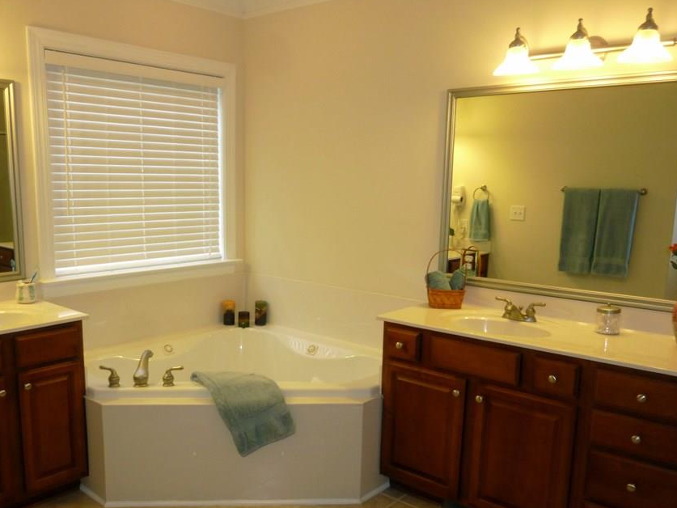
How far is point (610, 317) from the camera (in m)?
2.455
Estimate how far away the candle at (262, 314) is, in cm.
402.3
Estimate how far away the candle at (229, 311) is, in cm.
401.5
